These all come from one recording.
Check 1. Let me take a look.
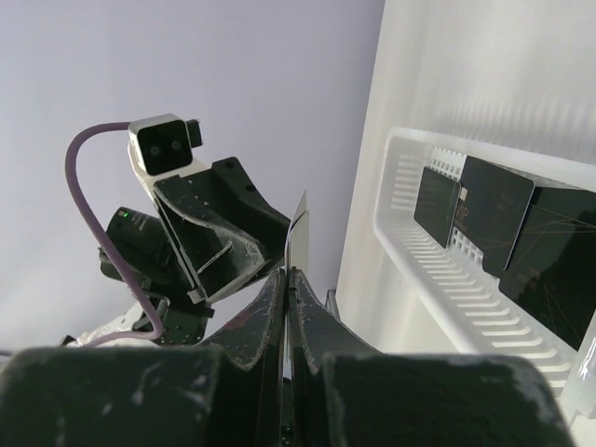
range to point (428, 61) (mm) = 372
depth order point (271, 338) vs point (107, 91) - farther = point (107, 91)
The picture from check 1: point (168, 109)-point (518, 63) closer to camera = point (518, 63)
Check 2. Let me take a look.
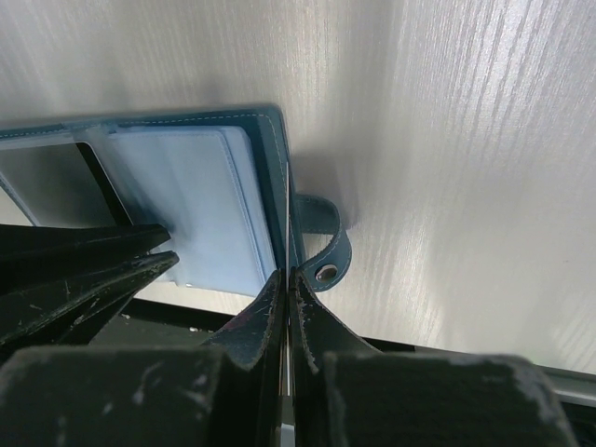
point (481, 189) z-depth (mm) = 139
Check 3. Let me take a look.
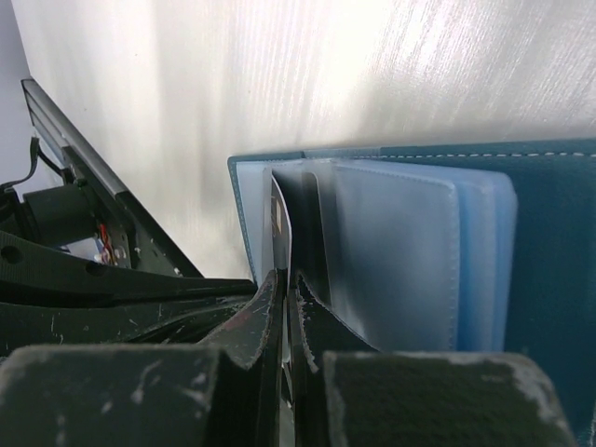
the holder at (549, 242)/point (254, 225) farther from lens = point (254, 225)
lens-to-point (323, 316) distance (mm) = 95
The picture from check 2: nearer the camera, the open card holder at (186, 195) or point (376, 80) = point (376, 80)
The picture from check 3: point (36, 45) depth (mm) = 431
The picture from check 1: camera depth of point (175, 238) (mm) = 274
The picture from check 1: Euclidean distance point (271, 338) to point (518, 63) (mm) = 242
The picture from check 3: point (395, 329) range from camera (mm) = 131
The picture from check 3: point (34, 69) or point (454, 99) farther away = point (34, 69)
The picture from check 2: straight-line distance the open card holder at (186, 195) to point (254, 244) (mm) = 38
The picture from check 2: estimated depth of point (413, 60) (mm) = 117
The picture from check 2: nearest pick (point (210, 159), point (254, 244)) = point (210, 159)
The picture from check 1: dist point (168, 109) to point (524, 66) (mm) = 593
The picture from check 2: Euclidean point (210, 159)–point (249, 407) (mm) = 116
